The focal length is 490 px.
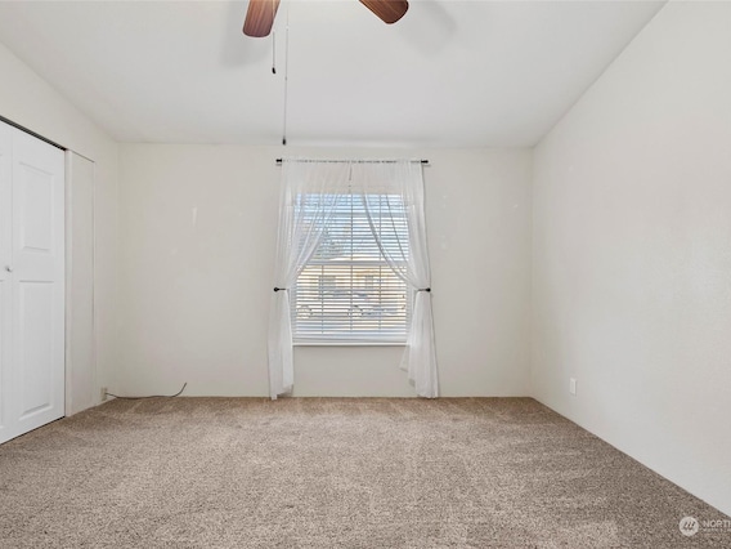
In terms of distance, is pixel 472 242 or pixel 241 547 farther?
pixel 472 242

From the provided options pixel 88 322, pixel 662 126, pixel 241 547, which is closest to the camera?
pixel 241 547

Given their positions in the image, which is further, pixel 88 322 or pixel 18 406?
pixel 88 322

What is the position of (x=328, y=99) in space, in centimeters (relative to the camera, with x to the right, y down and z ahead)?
(-26, -125, 348)

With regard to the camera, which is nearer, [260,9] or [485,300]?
[260,9]

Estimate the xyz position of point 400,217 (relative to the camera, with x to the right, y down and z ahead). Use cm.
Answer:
(32, -53, 446)

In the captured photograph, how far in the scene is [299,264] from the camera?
172 inches

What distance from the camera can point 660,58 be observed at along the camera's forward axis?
2.55 m

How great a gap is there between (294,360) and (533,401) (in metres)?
2.15

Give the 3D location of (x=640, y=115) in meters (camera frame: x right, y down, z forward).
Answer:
(1.55, -0.90, 2.75)

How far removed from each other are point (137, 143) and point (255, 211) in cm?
123

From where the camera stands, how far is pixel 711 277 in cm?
220

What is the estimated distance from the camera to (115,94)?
3.39 m

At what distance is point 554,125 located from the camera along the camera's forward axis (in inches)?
156

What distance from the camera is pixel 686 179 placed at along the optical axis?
93.2 inches

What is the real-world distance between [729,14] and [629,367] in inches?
71.5

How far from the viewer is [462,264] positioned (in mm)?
4481

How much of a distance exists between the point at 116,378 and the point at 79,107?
2.29 m

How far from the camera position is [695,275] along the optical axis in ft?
7.54

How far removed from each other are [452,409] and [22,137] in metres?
3.64

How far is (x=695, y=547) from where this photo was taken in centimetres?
184

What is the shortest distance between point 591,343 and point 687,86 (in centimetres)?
168

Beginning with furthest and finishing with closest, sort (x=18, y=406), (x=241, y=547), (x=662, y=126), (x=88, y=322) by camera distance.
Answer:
(x=88, y=322), (x=18, y=406), (x=662, y=126), (x=241, y=547)
